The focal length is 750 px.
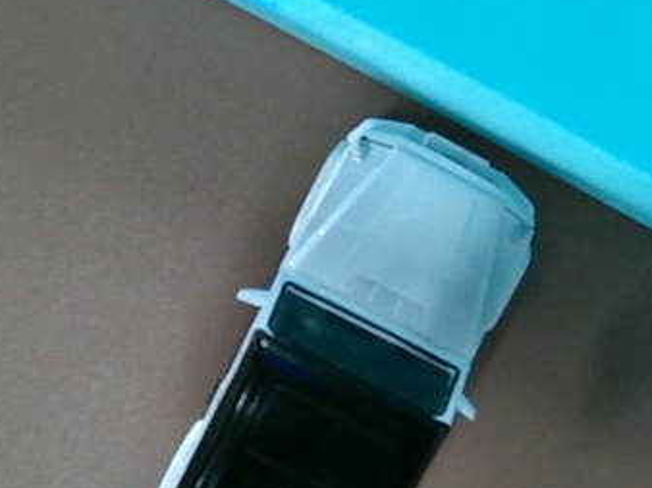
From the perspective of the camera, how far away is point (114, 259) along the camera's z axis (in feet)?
0.636

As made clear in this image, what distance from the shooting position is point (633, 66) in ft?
0.595

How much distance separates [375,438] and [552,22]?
10.9 centimetres

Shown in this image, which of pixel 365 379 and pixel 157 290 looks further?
pixel 157 290

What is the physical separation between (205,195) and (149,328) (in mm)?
38

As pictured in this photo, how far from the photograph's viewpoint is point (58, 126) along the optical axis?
0.629ft

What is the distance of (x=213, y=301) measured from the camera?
0.193 meters

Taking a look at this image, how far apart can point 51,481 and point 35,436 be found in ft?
0.042

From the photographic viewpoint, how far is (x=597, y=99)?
183 millimetres

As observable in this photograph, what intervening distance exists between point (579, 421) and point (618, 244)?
47 mm

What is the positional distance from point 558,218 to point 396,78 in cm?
6.3

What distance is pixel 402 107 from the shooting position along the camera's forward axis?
18.6cm

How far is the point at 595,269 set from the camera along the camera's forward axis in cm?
18.6

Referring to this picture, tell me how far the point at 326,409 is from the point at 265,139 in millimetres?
75

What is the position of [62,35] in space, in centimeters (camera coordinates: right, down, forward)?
(-6.6, -5.2, 18.9)

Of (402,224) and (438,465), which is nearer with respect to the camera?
(402,224)

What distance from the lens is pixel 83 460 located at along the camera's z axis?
200 millimetres

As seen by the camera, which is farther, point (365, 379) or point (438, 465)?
point (438, 465)

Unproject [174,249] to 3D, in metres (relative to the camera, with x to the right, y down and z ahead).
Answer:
(-0.039, 0.002, 0.193)

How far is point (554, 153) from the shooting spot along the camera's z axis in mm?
130

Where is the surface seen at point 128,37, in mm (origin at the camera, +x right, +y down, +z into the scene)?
(-49, -51, 188)
